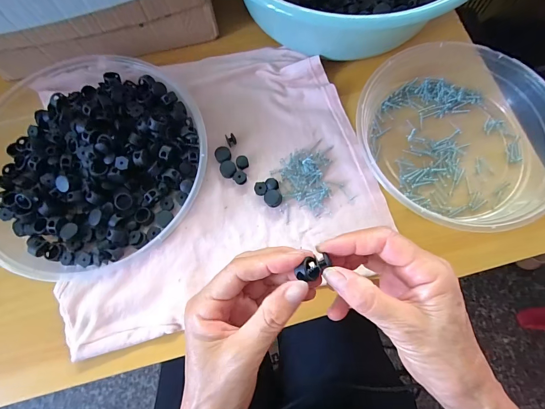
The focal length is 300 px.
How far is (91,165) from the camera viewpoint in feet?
0.98

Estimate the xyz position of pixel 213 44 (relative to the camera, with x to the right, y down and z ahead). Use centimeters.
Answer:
(-7.4, -20.1, 38.1)

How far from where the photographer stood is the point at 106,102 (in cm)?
31.0

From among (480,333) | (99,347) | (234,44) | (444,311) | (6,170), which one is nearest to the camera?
(444,311)

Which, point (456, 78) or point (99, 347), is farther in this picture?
point (456, 78)

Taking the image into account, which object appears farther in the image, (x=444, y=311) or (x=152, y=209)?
(x=152, y=209)

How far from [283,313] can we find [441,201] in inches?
8.55

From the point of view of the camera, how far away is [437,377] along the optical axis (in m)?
0.19

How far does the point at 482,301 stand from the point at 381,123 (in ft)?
2.31

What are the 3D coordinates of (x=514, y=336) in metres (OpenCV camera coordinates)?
(0.612, 0.334, 0.765)

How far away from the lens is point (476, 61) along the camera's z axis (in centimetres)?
33.8

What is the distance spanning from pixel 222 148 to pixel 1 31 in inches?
9.65

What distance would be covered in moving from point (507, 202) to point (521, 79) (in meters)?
0.13

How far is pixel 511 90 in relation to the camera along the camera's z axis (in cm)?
33.4

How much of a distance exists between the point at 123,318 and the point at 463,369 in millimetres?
275

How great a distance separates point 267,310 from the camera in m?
0.20

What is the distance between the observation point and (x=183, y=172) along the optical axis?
0.31 m

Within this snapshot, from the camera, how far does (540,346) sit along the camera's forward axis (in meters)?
0.76

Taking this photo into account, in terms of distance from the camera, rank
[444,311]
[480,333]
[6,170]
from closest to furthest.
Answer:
[444,311], [6,170], [480,333]

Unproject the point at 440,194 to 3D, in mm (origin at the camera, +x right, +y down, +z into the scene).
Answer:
(175, -10, 314)

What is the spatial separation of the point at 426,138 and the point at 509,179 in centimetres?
9.4

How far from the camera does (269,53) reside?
0.37 meters
